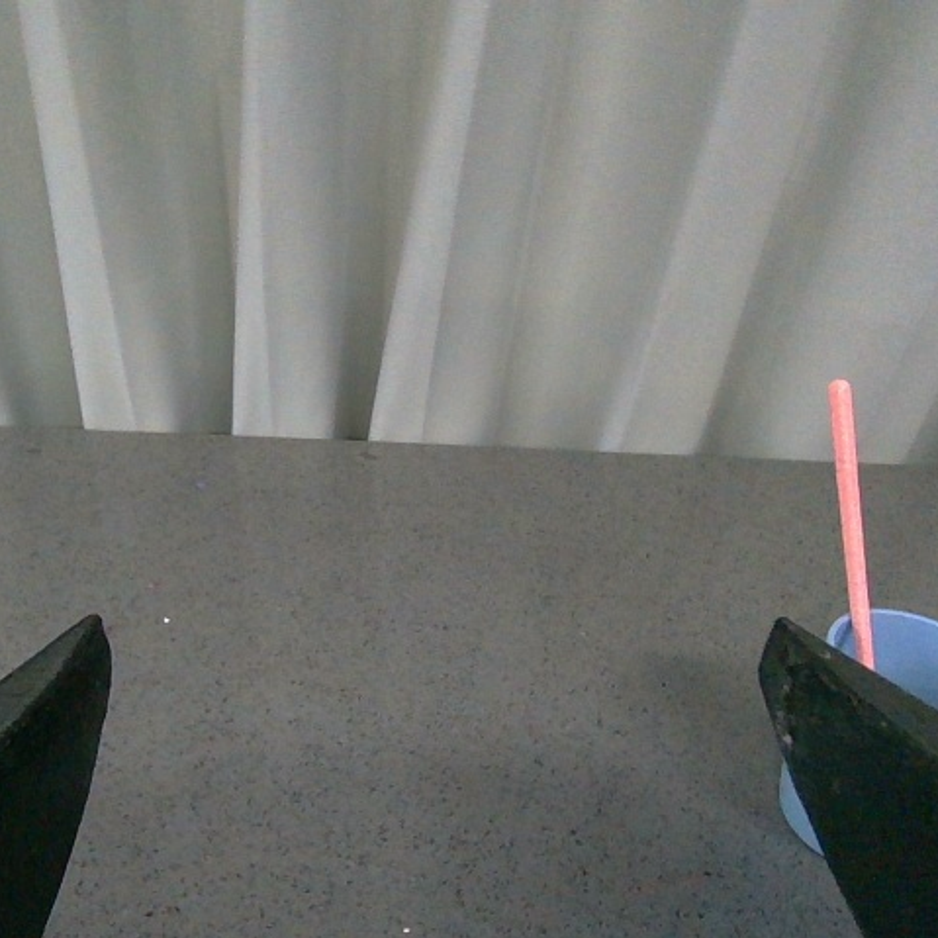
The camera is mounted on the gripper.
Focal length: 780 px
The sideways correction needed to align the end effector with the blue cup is 251 mm right.
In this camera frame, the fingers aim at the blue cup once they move down.
